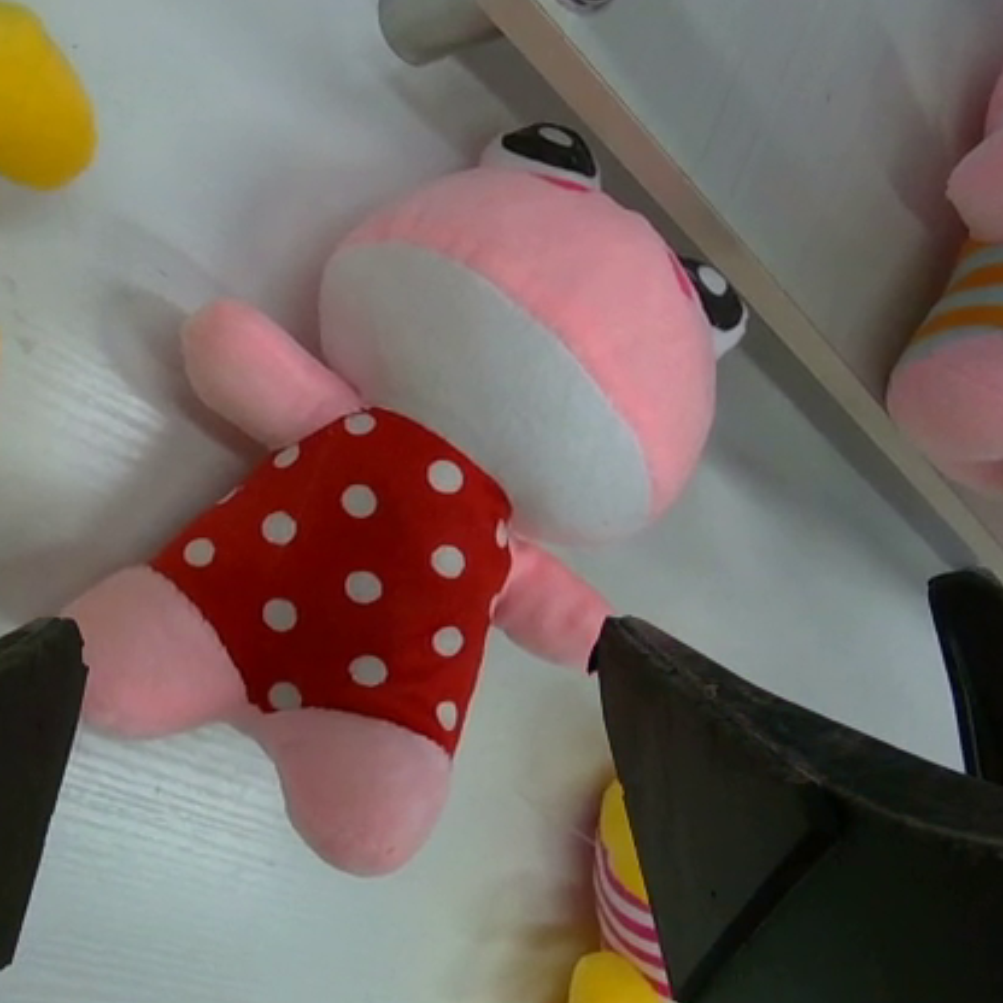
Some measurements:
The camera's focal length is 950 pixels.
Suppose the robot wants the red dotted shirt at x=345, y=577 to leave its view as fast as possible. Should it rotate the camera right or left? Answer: right
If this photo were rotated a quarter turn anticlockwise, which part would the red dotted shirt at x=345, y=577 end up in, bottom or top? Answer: bottom
